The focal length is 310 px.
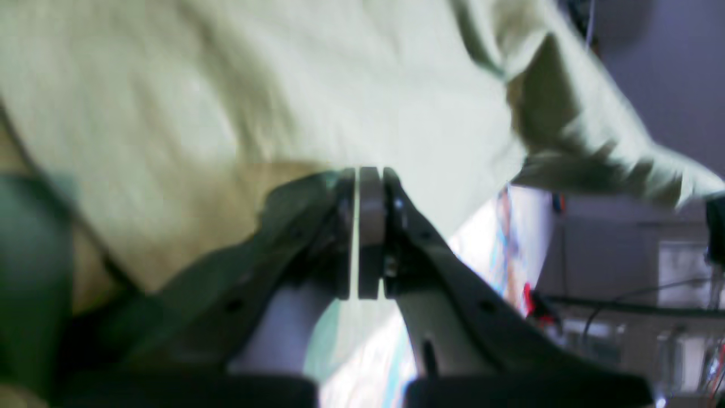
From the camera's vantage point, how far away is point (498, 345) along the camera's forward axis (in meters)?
0.05

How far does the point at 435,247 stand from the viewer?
81 millimetres

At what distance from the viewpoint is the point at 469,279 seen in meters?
0.07

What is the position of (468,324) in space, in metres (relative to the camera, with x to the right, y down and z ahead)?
(0.019, 0.022, 0.059)

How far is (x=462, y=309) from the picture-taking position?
6.2 cm

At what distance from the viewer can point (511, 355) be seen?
0.05m

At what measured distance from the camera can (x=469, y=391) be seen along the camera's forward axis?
0.132 feet

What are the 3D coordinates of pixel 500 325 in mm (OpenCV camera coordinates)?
(25, 23, 59)

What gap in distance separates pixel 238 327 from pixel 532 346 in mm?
54

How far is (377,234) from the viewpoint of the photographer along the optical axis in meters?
0.10

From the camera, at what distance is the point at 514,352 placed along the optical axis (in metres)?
0.05

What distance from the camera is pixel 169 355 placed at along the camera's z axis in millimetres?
50

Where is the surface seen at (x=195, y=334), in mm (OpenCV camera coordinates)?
(-31, 22, 54)
